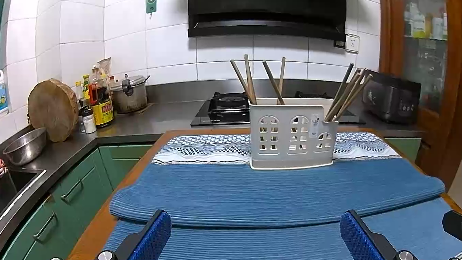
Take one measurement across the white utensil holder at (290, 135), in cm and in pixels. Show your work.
Real size ≈ 15.4 cm
Opposite edges: (293, 98), (294, 168)
Apparent size = √((294 - 293)² + (168 - 98)²) = 70 px
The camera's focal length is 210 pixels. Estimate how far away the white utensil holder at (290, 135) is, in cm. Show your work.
Distance = focal length × real size / apparent size = 210 × 15.4 / 70 = 46.2 cm
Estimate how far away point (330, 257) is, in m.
0.255
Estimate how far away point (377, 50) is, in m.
1.114
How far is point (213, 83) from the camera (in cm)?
115.2
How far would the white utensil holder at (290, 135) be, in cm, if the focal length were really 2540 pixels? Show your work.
Distance = focal length × real size / apparent size = 2540 × 15.4 / 70 = 558.8 cm
